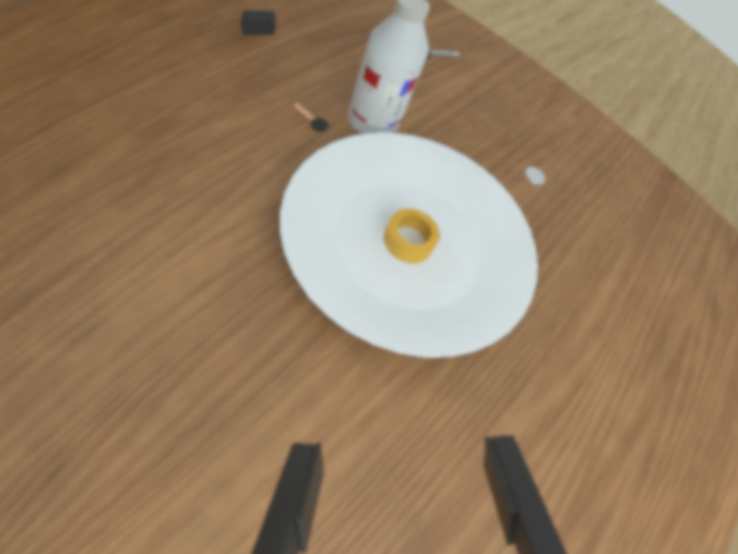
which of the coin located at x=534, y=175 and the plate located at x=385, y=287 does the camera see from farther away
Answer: Of the coin located at x=534, y=175 and the plate located at x=385, y=287, the more remote from the camera is the coin.
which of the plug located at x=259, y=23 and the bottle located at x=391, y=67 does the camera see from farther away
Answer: Of the plug located at x=259, y=23 and the bottle located at x=391, y=67, the more remote from the camera is the plug.
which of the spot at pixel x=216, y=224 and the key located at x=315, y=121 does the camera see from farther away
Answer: Of the spot at pixel x=216, y=224 and the key located at x=315, y=121, the more remote from the camera is the key located at x=315, y=121.
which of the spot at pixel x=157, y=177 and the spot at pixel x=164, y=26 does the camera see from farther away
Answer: Of the spot at pixel x=157, y=177 and the spot at pixel x=164, y=26, the more remote from the camera is the spot at pixel x=164, y=26.
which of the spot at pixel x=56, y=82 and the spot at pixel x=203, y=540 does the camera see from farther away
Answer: Of the spot at pixel x=56, y=82 and the spot at pixel x=203, y=540, the more remote from the camera is the spot at pixel x=56, y=82.
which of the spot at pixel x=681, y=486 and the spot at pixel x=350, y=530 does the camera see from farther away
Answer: Of the spot at pixel x=681, y=486 and the spot at pixel x=350, y=530, the more remote from the camera is the spot at pixel x=681, y=486.
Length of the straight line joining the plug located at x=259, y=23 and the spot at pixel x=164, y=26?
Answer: A straight line from the plug located at x=259, y=23 to the spot at pixel x=164, y=26 would be 4.7 in long.
